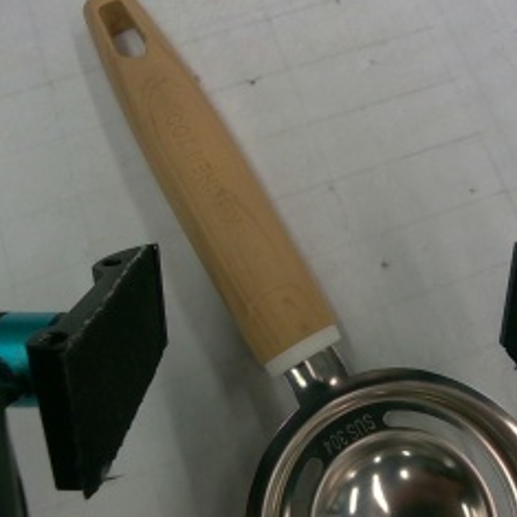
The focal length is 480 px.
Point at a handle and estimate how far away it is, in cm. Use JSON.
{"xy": [214, 188], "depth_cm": 11.8}
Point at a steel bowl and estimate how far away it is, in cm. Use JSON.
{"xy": [401, 460], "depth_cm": 11.4}
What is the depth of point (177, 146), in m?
0.122
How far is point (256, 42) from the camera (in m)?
0.150
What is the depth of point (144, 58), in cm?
12.9
